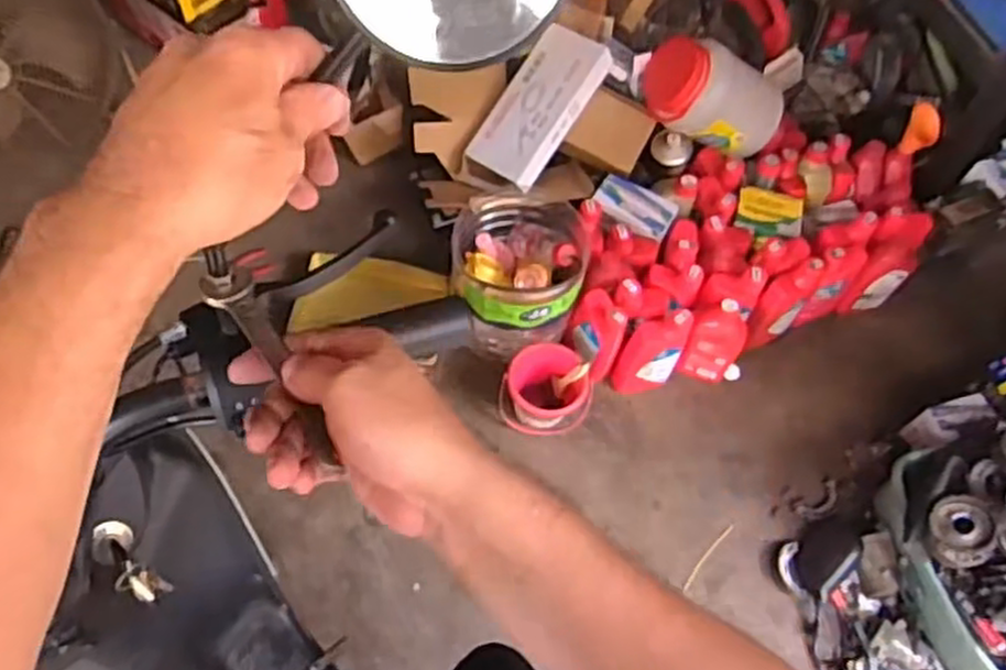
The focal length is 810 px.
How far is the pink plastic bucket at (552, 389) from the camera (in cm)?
160.2
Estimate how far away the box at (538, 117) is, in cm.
164.8
